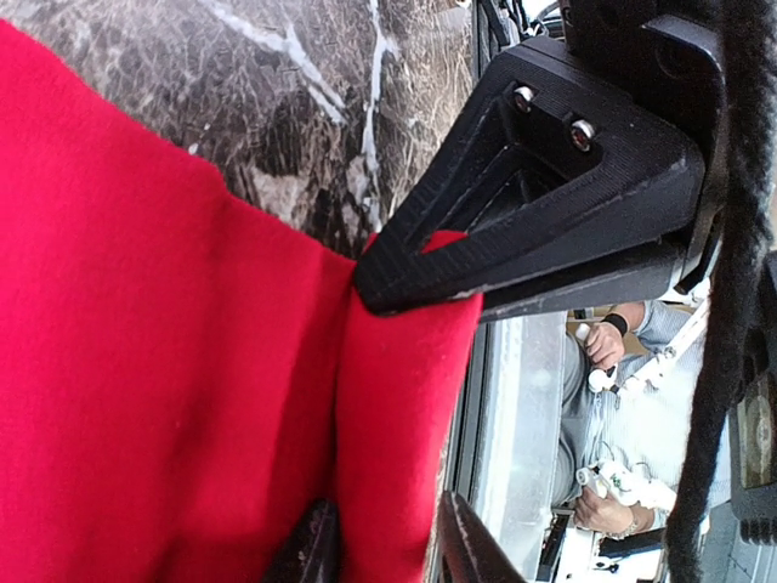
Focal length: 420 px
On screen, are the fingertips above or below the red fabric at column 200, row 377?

below

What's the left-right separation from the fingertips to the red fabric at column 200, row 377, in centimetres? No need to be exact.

3 to the left

